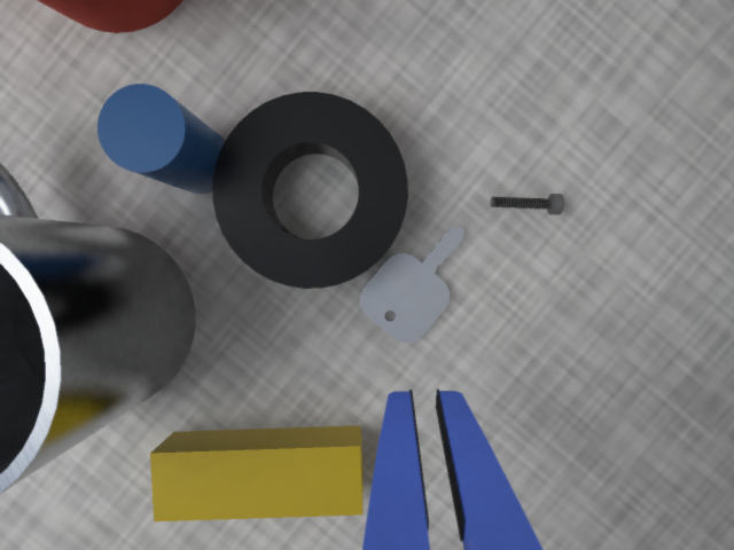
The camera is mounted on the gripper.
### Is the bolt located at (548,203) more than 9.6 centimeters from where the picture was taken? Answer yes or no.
Yes

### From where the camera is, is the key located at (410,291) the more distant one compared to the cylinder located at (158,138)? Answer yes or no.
Yes

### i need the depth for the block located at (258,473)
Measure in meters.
Approx. 0.164 meters

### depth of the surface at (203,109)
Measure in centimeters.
Approx. 17.9 centimeters

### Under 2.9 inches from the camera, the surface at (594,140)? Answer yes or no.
No

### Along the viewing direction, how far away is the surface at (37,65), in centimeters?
Approx. 17.9 centimeters

